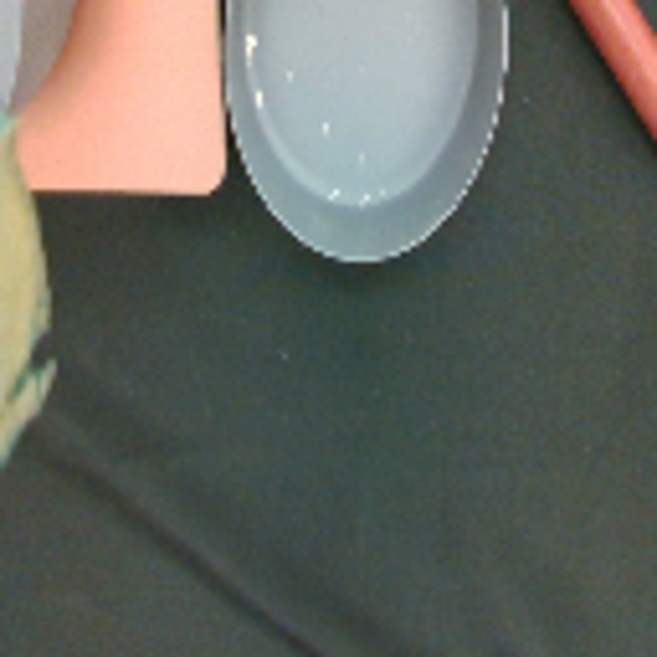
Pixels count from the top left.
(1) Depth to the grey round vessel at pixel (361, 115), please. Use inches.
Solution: The z-distance from the camera to the grey round vessel at pixel (361, 115) is 12 inches.
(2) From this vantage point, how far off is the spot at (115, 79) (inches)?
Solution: By my estimate, the spot at (115, 79) is 11 inches from the camera.
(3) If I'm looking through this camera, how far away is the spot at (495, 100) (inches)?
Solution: The depth of the spot at (495, 100) is 11 inches.
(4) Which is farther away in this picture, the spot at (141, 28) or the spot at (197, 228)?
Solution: Comparing the spot at (197, 228) and the spot at (141, 28), the more distant object is the spot at (197, 228).
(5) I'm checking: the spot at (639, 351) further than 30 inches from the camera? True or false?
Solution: false
